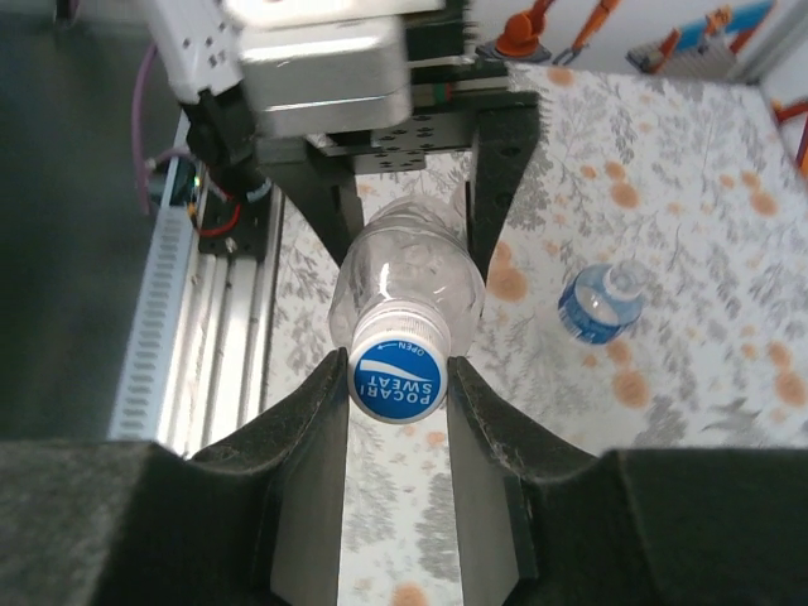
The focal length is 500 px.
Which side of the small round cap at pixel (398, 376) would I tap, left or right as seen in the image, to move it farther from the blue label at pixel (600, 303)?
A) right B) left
A
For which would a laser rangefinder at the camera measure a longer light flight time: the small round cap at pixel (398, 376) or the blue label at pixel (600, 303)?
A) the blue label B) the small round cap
A
